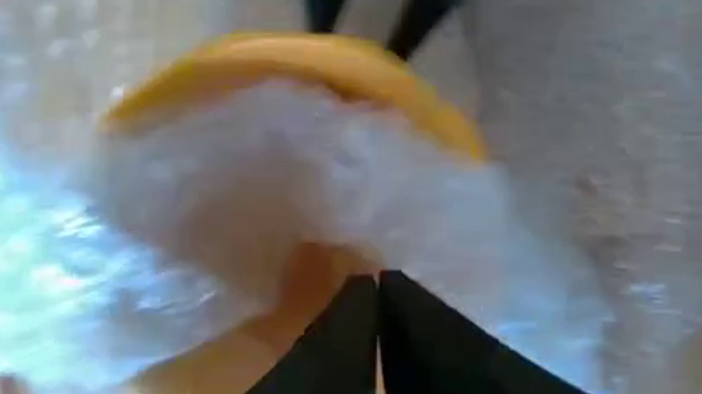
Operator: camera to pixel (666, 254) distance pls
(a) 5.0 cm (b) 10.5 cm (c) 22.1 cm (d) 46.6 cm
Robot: c
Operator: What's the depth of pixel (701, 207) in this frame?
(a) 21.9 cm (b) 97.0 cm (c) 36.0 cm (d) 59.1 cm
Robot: a
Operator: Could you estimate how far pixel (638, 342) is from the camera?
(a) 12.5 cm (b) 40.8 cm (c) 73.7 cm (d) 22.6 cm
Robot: d
